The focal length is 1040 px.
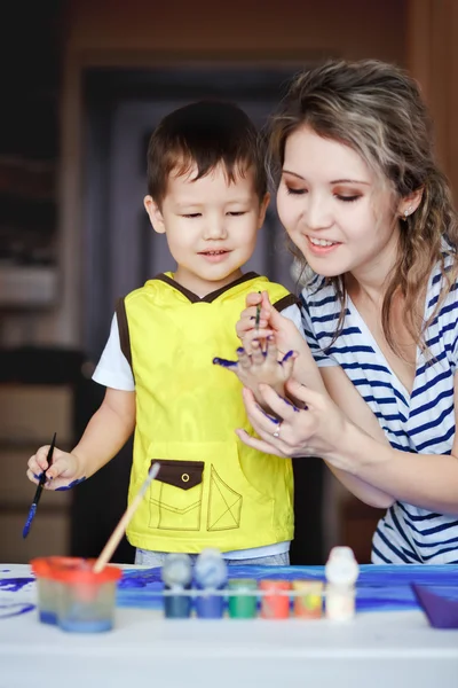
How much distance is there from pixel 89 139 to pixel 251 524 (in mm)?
3576

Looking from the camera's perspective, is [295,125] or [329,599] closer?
[329,599]

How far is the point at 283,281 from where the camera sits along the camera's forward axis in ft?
16.3

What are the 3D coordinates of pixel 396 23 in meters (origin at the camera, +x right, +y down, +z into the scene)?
(0.77, -1.47, 4.78)

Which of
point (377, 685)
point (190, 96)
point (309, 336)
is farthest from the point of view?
point (190, 96)

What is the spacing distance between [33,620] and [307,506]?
3.22m

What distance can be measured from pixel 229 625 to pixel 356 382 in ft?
2.27

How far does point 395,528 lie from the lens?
5.90 feet

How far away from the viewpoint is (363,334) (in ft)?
5.66

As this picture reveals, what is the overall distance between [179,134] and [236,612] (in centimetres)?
79

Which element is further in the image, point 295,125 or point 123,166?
point 123,166

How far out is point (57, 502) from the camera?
14.3 ft

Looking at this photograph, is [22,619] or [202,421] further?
[202,421]

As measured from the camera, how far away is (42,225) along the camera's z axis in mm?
4859

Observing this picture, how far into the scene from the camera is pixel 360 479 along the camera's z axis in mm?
1682

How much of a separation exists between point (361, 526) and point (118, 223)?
71.2 inches

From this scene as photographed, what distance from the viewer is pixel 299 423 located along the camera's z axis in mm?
1404

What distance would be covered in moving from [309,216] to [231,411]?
0.33 metres

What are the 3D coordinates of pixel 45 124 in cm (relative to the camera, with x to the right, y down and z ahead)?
(-85, -102, 482)

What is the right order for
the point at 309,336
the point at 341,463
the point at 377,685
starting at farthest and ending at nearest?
the point at 309,336
the point at 341,463
the point at 377,685

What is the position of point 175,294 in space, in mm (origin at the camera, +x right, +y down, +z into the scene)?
(-85, -80, 1659)

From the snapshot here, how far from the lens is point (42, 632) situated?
1.10 metres

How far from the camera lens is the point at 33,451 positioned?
4.40 m
